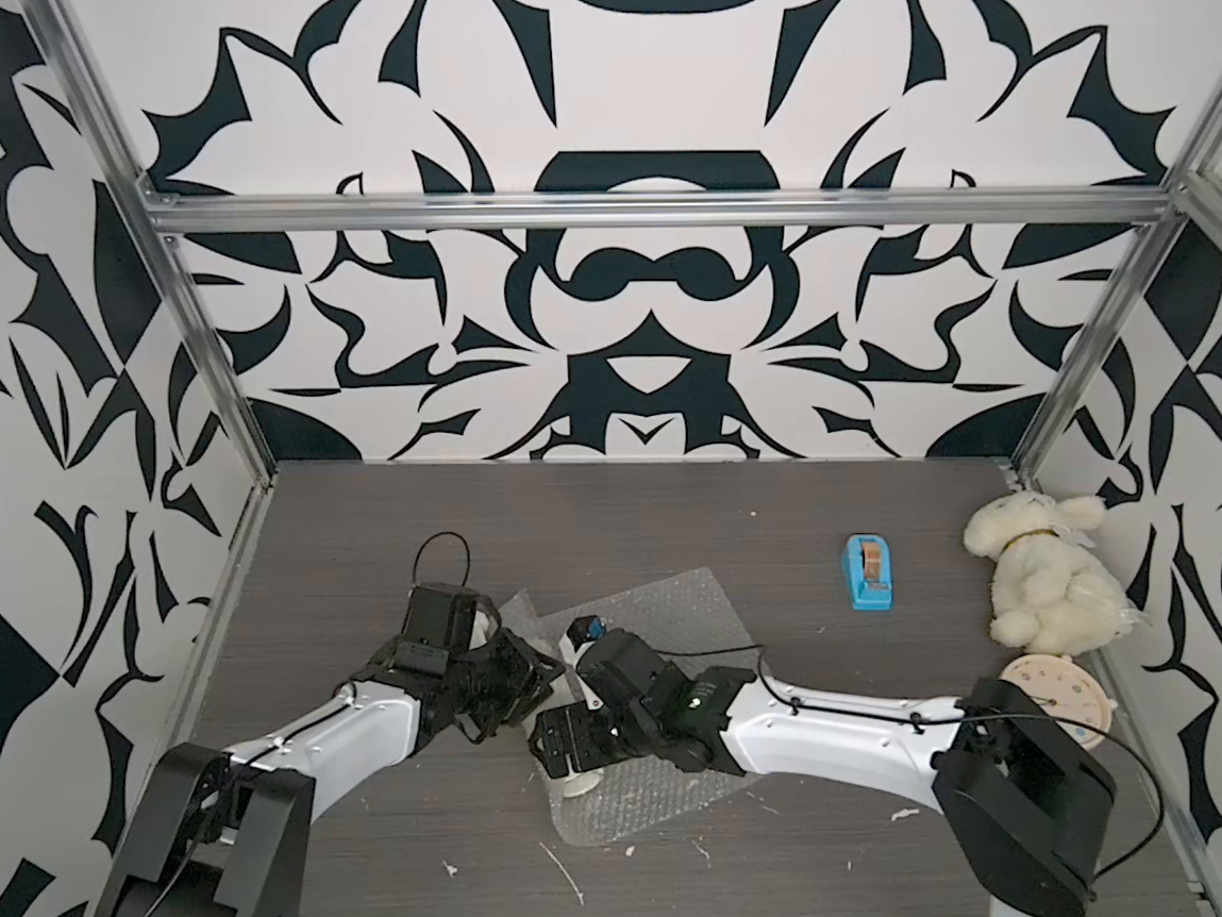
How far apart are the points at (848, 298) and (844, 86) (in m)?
0.271
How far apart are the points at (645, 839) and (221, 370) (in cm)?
83.3
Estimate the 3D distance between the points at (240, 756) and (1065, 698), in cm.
89.0
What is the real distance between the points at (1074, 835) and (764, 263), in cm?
76.4
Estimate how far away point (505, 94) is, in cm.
85.9
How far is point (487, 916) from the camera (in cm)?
83.3
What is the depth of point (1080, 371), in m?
1.112
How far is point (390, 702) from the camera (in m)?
0.634
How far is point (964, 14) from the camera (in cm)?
80.7
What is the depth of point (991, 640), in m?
1.013
